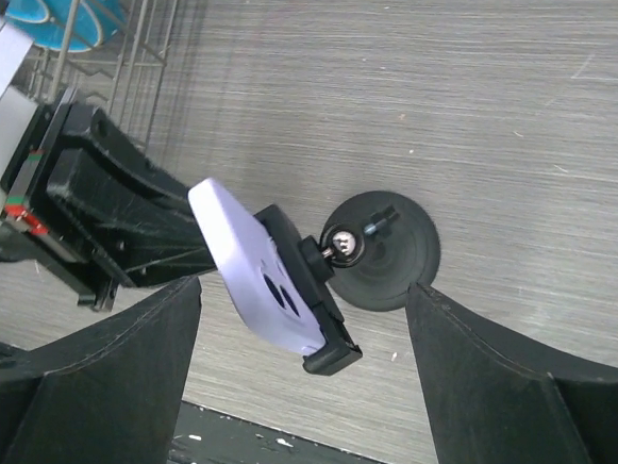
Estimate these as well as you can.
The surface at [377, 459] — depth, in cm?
37.5

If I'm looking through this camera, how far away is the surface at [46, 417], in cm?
6.3

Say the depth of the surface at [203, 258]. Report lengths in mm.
247

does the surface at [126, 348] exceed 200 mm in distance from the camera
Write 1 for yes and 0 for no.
0

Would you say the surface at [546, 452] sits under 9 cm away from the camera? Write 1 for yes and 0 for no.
1

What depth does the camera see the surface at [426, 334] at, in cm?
12.6

